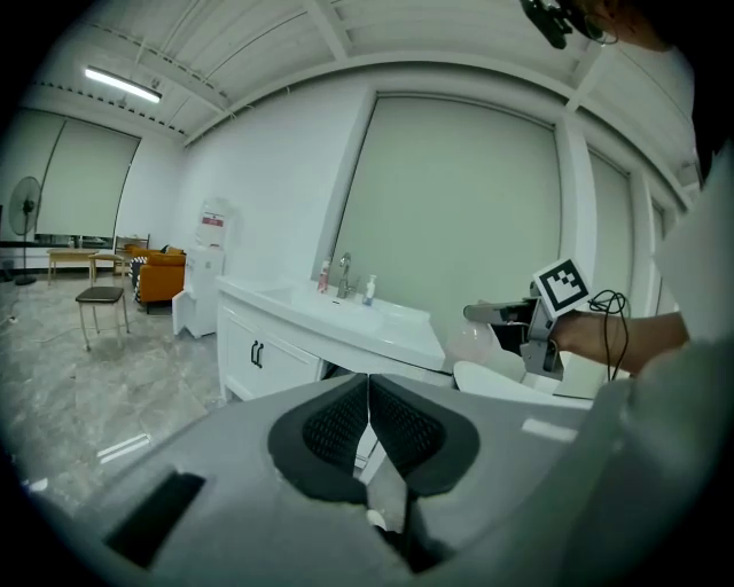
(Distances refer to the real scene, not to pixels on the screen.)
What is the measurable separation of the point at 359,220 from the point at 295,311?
0.868 m

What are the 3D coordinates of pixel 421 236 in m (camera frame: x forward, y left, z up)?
(1.086, -0.353, 0.362)

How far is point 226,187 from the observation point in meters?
1.460

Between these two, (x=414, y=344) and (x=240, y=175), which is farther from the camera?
(x=240, y=175)

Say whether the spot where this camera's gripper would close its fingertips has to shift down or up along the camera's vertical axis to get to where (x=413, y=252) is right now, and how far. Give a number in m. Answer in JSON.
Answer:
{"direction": "up", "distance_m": 0.309}

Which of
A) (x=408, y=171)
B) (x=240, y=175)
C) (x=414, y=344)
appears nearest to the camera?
(x=414, y=344)

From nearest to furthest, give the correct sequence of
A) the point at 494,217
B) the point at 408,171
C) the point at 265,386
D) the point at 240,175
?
the point at 265,386, the point at 494,217, the point at 408,171, the point at 240,175

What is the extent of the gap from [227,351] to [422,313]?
3.642 feet

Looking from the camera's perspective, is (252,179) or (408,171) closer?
(408,171)

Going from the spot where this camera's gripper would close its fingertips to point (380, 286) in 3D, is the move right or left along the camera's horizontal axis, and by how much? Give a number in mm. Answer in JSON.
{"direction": "right", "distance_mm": 76}

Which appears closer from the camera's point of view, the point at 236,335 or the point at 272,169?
the point at 236,335

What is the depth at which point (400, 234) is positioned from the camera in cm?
112.1

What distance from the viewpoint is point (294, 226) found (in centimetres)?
115.5

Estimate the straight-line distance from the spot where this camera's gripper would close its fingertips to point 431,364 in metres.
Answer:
0.460

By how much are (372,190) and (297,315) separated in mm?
1049

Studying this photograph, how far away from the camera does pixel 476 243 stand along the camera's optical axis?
99.2 cm

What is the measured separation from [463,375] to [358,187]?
1.380 metres

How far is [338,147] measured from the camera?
1.036 m

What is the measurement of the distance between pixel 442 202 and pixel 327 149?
0.926 meters

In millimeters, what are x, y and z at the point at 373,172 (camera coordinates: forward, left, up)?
(1161, -41, 903)

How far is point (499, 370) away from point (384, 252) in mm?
1150

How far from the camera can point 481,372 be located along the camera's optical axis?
75.9 cm

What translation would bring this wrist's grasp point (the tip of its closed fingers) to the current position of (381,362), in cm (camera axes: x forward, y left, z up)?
(42.5, -3.6, -17.8)

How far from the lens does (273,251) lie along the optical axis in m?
1.222

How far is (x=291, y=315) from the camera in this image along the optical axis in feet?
1.944

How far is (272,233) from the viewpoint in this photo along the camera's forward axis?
1225 millimetres

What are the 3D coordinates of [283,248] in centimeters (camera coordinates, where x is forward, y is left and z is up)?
(118.8, 62.2, 32.1)
